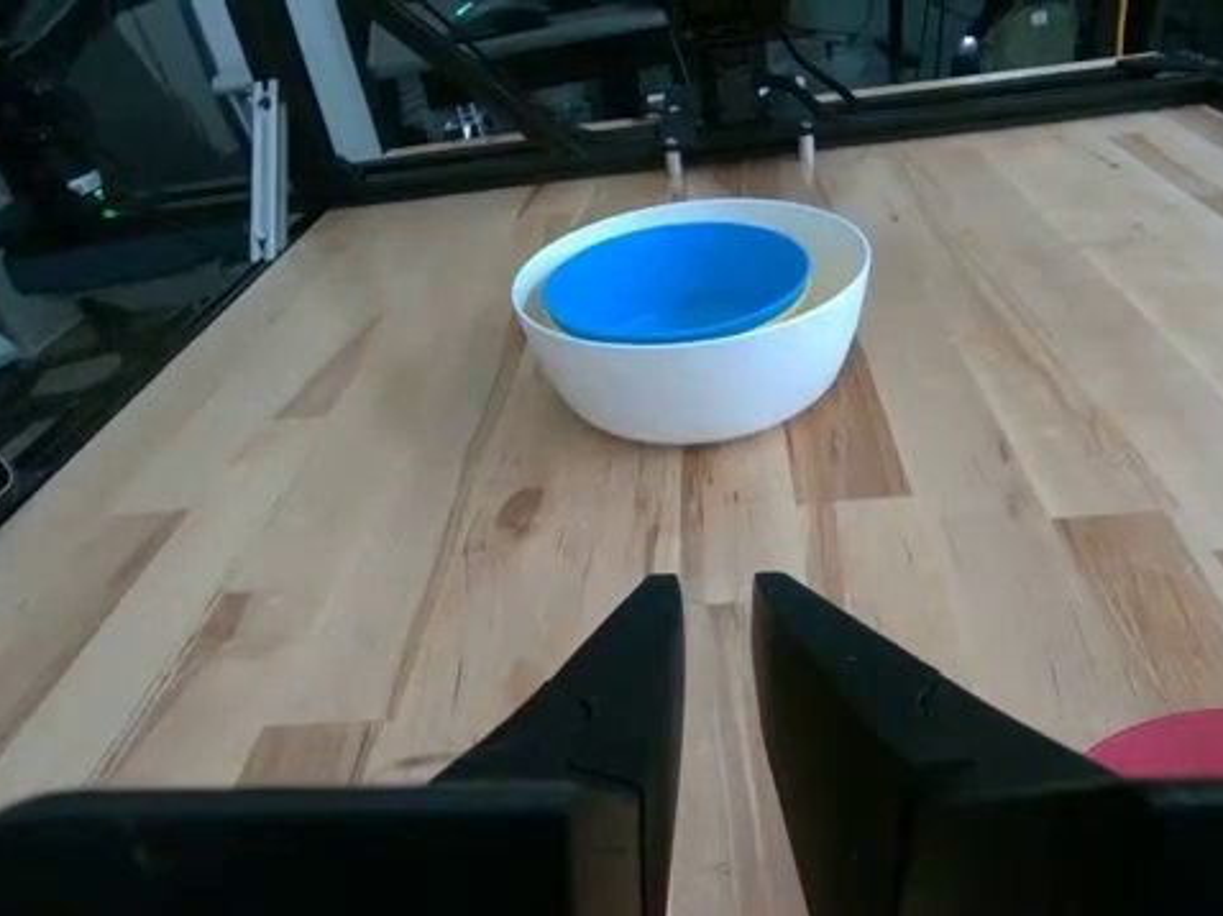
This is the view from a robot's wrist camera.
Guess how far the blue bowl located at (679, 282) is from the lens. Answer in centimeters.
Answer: 41.6 centimeters
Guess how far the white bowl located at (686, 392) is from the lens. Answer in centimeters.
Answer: 32.3 centimeters
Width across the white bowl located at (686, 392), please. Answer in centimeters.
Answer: 13.5 centimeters
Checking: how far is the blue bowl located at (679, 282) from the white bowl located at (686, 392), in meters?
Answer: 0.112 meters
